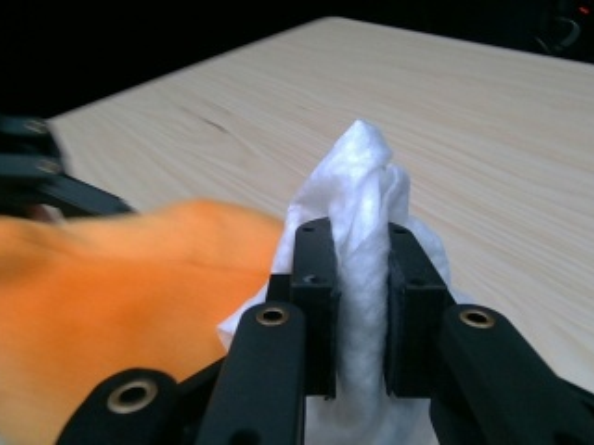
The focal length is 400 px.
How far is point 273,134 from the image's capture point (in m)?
0.39

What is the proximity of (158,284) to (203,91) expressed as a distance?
0.42m

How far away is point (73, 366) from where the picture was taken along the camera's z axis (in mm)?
93

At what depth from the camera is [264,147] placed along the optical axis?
0.37 metres

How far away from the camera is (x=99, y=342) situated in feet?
0.31

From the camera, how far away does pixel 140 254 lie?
11.4 cm

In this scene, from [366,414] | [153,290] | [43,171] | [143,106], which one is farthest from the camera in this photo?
[143,106]

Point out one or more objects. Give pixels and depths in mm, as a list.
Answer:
- white tissue (361, 230): 91 mm

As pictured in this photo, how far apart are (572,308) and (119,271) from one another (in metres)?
0.21

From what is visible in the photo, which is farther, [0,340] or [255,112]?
[255,112]

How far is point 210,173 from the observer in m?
0.35

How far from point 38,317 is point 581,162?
0.35 m

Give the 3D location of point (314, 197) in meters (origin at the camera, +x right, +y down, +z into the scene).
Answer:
(0.005, -0.007, 0.111)

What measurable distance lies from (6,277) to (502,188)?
0.946 ft

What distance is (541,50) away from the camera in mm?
1552

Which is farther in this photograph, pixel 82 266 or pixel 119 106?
pixel 119 106

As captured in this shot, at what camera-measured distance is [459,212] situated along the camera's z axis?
271 mm

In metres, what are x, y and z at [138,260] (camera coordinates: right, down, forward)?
(-0.043, 0.010, 0.112)
